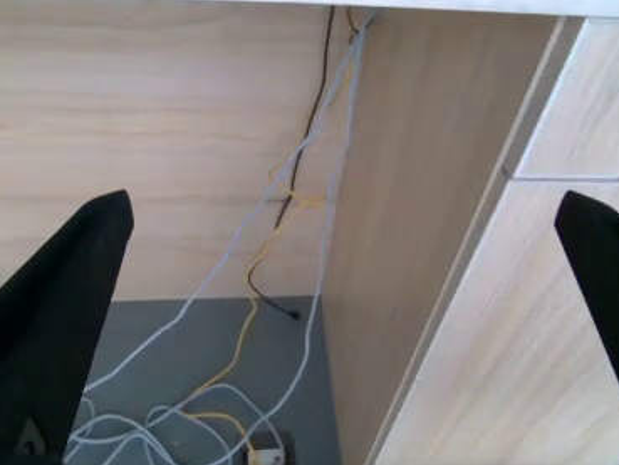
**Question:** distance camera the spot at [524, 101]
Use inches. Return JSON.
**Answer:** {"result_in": 16.1}

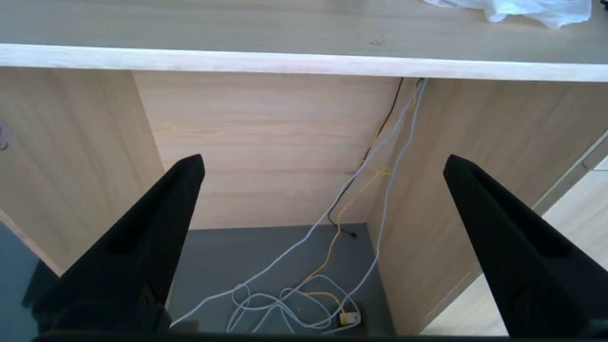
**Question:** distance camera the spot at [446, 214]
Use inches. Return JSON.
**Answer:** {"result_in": 30.5}

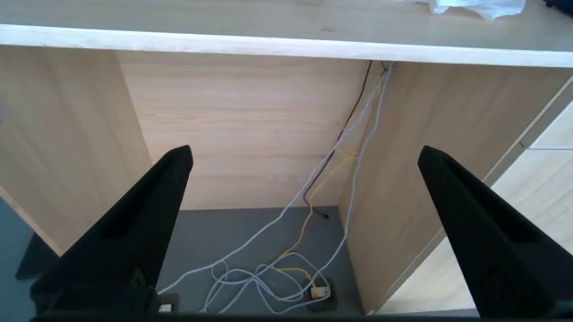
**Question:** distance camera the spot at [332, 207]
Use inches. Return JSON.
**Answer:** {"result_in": 52.2}

